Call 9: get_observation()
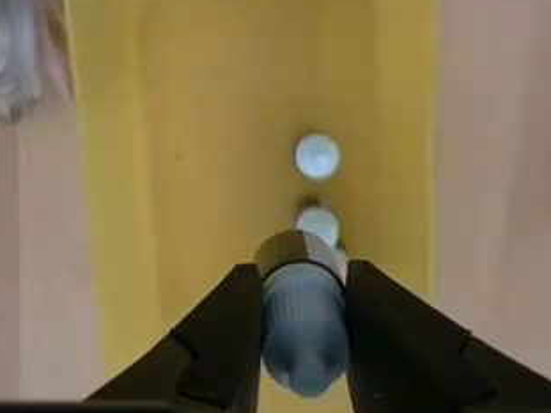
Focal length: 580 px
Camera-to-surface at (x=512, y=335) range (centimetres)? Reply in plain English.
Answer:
I'd say 28.0 cm.
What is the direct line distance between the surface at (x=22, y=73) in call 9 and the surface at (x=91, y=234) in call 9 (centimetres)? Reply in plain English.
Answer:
I get 8.3 cm.
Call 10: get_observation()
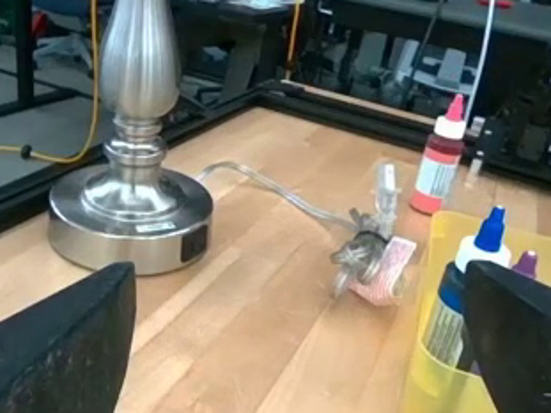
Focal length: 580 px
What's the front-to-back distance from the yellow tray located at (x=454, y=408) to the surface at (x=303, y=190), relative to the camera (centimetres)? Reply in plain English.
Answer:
31.1 cm behind.
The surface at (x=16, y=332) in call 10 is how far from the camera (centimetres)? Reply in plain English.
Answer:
I'd estimate 7.4 cm.
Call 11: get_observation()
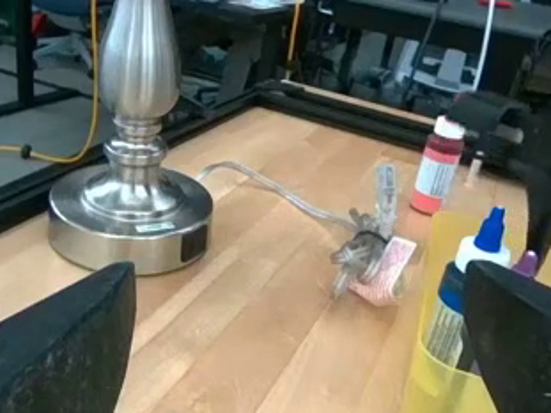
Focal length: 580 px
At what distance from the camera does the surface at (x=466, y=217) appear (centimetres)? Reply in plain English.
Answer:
It's roughly 42.9 cm from the lens.
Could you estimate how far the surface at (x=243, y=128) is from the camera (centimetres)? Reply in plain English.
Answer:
It's 72.4 cm away.
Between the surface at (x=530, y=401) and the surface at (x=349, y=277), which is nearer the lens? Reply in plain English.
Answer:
Looks like the surface at (x=530, y=401).
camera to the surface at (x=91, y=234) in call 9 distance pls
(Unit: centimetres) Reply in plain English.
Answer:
The camera is 27.1 cm from the surface at (x=91, y=234) in call 9.
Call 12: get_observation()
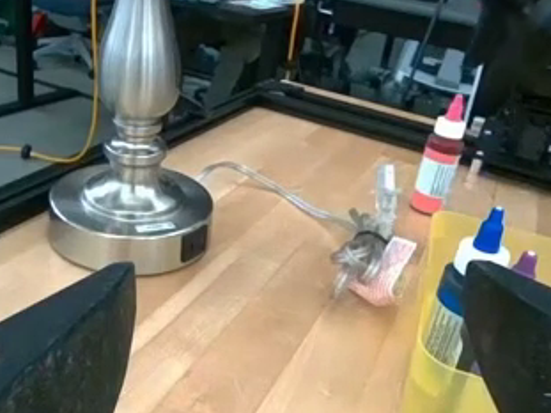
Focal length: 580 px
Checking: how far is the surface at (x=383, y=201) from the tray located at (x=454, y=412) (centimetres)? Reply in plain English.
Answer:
Estimated: 21.1 cm.
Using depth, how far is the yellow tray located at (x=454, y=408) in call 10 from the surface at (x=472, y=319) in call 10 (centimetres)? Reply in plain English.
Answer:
Looks like 18.8 cm.
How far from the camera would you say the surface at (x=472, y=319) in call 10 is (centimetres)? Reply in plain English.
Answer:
Maybe 10.6 cm.
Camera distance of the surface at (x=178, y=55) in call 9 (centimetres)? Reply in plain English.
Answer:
25.6 cm or so.
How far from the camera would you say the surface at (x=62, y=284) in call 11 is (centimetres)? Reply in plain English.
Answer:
Roughly 37.8 cm.
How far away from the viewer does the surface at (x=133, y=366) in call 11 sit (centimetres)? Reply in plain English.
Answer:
32.5 cm or so.
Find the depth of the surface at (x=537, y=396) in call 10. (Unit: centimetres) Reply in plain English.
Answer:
Depth: 8.6 cm.
